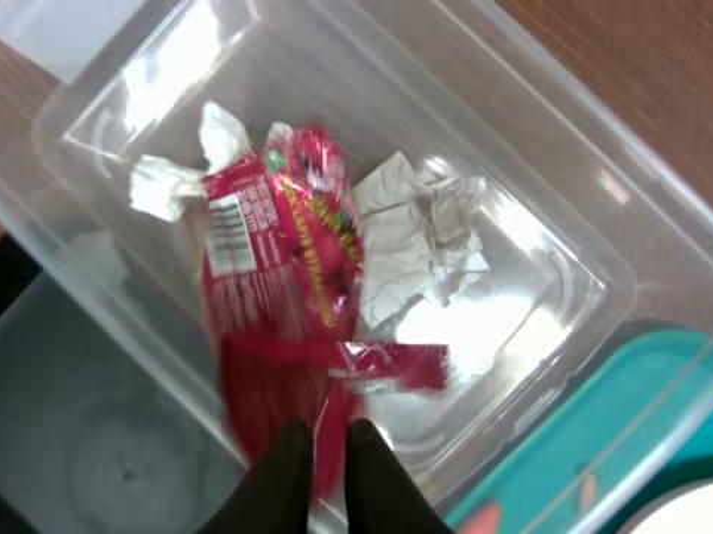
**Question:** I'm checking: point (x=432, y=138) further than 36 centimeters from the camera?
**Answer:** no

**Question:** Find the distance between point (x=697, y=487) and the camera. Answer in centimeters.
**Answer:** Its depth is about 26.1 centimeters.

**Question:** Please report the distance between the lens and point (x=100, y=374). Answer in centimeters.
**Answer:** Its depth is about 27.9 centimeters.

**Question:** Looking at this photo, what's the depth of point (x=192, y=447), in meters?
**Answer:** Roughly 0.279 meters.

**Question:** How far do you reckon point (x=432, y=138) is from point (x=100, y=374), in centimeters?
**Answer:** Estimated: 24.0 centimeters.

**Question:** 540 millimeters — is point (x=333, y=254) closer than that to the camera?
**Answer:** yes

